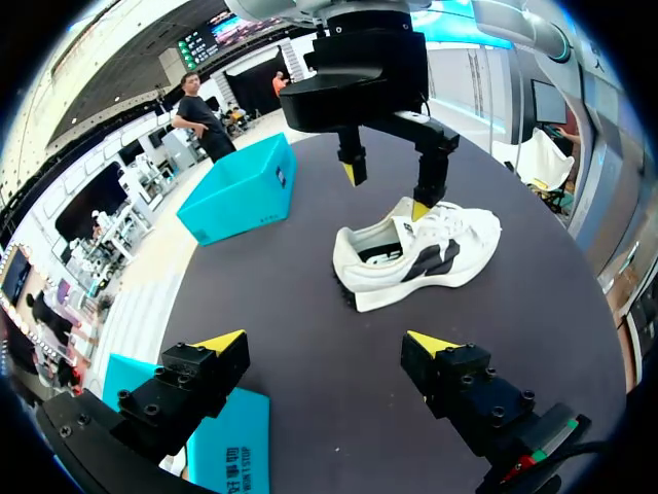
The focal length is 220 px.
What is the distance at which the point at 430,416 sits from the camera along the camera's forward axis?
0.613 ft

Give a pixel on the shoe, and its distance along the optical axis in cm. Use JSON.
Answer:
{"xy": [432, 252], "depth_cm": 26.0}

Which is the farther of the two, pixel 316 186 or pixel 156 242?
pixel 156 242

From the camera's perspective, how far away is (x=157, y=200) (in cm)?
458.1

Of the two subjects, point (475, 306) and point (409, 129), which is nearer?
point (409, 129)

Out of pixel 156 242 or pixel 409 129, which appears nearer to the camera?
pixel 409 129

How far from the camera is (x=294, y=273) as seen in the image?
1.350ft

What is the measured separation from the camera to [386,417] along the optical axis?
205mm

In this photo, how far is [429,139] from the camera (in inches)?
5.14

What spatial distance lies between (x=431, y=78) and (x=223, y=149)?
4.543 meters

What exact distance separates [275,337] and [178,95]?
27.679ft

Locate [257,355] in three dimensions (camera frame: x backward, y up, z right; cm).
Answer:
(-31.4, -16.9, -11.3)

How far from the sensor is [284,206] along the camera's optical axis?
1.780 feet

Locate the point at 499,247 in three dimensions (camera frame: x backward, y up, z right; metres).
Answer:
(-0.302, 0.008, 0.309)

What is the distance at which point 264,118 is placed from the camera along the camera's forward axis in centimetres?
636.2

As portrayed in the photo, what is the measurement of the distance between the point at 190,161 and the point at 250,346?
25.371ft

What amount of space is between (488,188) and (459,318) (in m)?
0.348

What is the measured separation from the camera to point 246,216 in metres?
0.528
